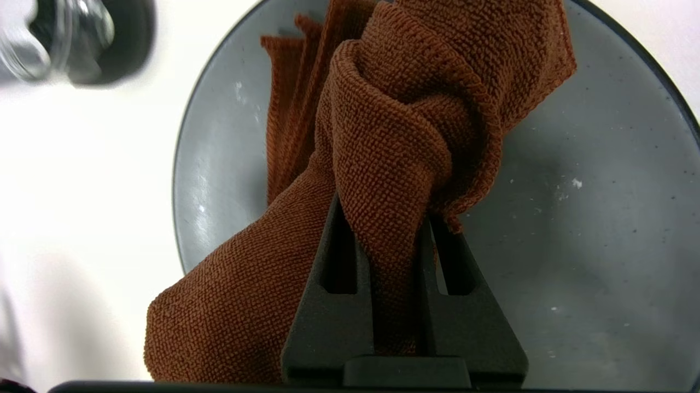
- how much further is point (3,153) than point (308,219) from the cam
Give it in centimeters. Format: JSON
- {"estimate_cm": 19.1}
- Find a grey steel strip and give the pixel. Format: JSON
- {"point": null}
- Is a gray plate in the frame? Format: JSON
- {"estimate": true}
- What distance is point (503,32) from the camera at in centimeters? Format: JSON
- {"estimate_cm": 9.8}
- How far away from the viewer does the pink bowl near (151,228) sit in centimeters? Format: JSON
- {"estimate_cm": null}
